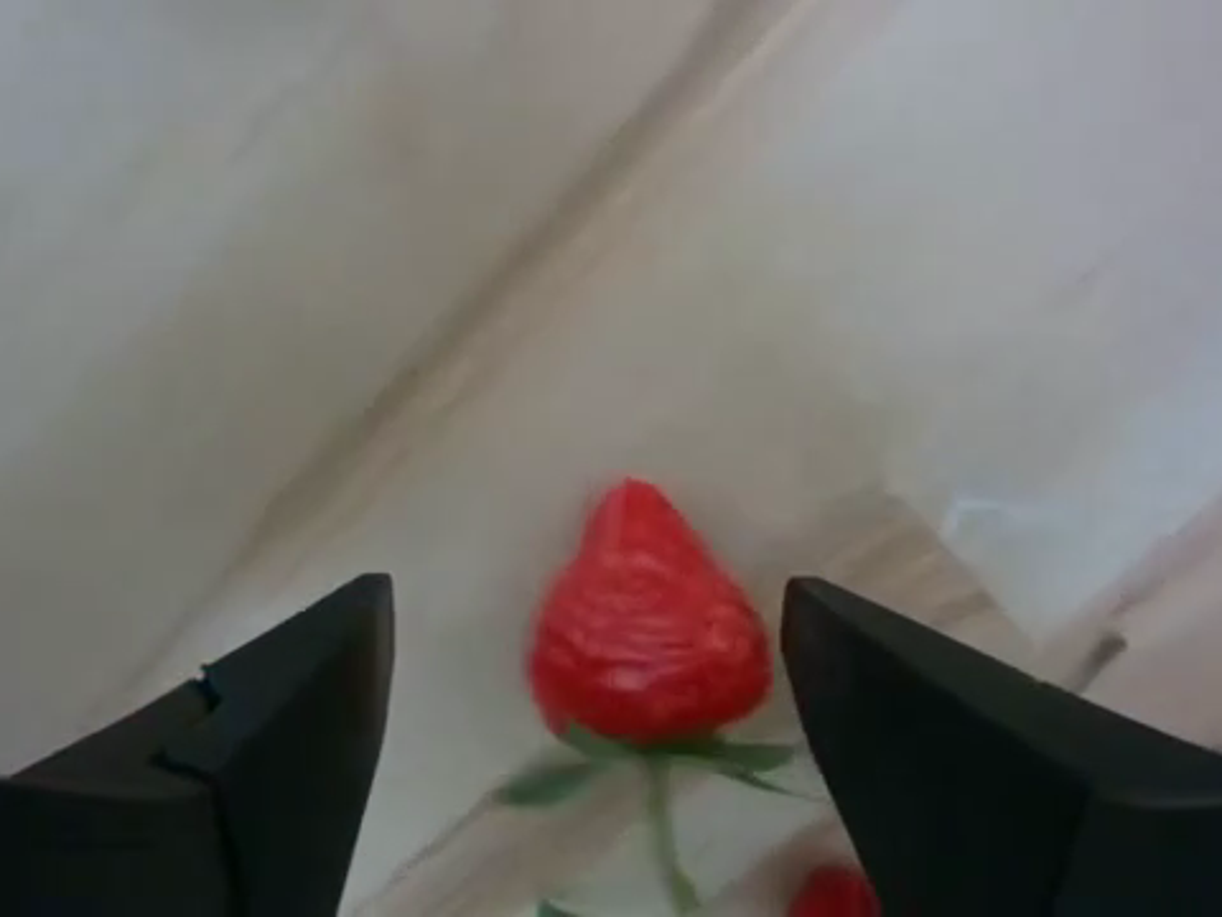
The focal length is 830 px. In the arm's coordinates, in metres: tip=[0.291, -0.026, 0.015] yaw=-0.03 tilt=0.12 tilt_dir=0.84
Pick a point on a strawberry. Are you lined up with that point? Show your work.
Strawberry: pixel (650, 625)
Spot straight below the gripper: (592, 611)
Offset right in the image ≈ 0.005 m
Offset up in the image ≈ 0.002 m
Image right, in the arm's axes = (cos(yaw), sin(yaw)) = (cos(-0.03), sin(-0.03)) = (1.000, -0.030)
Image up, in the arm's axes = (-sin(yaw), cos(yaw)) = (0.030, 1.000)
Move = offset right × image right + offset up × image up = 0.005 × (1.000, -0.030) + 0.002 × (0.030, 1.000) = (0.005, 0.002) m
New position = tip + move = (0.291, -0.026) + (0.005, 0.002) = (0.296, -0.024) m
Distance to move = √(0.005² + 0.002²) = 0.005 m
Lined up (within 0.02 m)? 0.005 < 0.02, so yes
